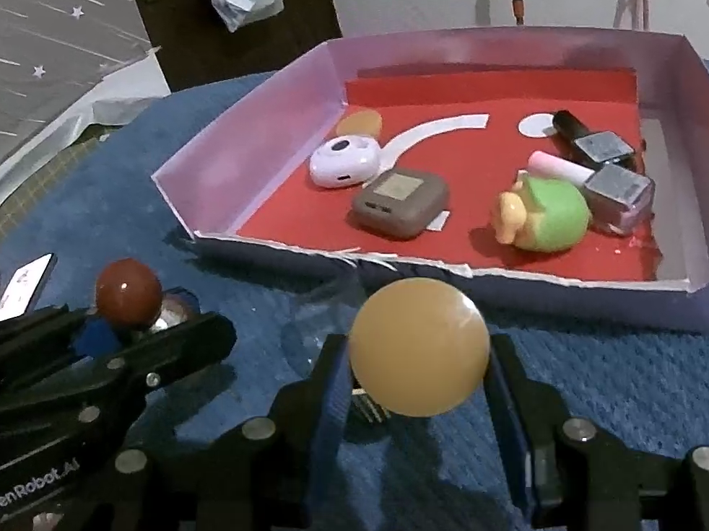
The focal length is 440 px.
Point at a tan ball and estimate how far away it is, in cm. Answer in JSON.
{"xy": [416, 340], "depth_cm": 11.1}
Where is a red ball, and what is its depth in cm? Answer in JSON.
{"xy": [128, 292], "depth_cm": 12.6}
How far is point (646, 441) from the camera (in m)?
0.141
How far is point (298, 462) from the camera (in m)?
0.071
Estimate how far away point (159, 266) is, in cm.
28.1
